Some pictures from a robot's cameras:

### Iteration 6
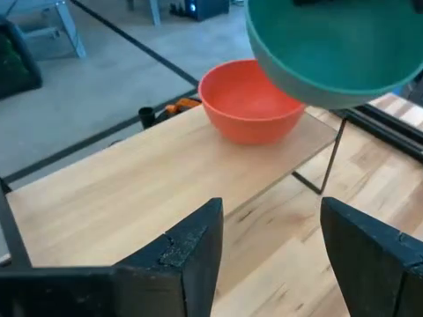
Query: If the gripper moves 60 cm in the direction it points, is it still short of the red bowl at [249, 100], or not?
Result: no

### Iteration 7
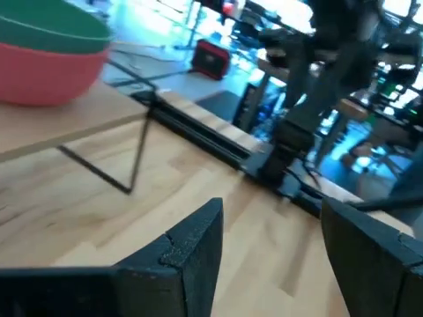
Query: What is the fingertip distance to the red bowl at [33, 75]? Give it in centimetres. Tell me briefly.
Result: Something like 25.4 cm.

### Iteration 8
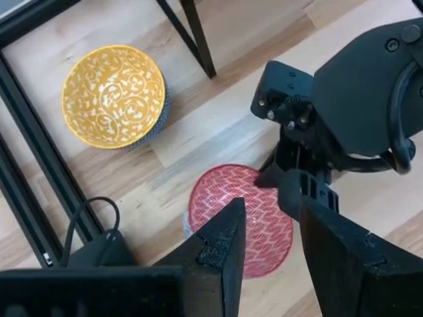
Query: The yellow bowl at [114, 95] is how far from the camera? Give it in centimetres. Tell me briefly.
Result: I'd say 37.1 cm.
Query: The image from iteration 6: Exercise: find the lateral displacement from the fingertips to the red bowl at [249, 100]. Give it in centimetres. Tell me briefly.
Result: About 0.8 cm left, I think.

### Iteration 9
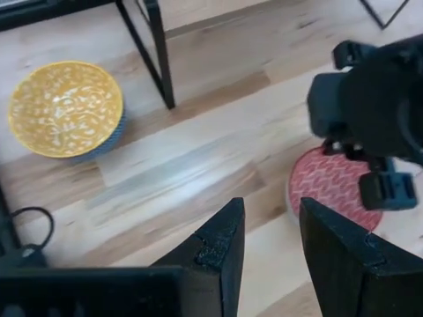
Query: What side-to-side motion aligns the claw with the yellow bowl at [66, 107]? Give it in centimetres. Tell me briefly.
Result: Maybe 24.5 cm left.
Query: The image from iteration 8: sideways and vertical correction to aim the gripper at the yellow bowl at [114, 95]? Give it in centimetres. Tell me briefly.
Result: Just 18.4 cm left and 1.0 cm up.
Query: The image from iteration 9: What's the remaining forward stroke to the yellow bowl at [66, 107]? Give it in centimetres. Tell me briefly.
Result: I'd say 27.1 cm.
